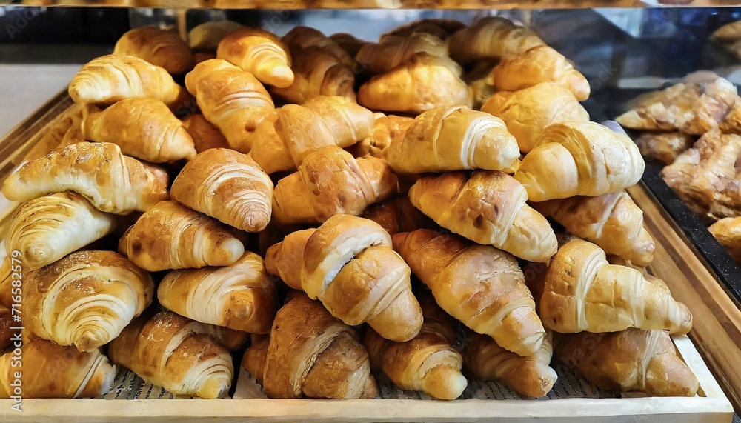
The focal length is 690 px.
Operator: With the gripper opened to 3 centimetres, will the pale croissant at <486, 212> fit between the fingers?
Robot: No
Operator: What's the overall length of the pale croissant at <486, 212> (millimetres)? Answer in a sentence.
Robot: The estimate for the length of the pale croissant at <486, 212> is 130 millimetres.
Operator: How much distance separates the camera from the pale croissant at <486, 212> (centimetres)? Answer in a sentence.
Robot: The camera is separated from the pale croissant at <486, 212> by 58 centimetres.
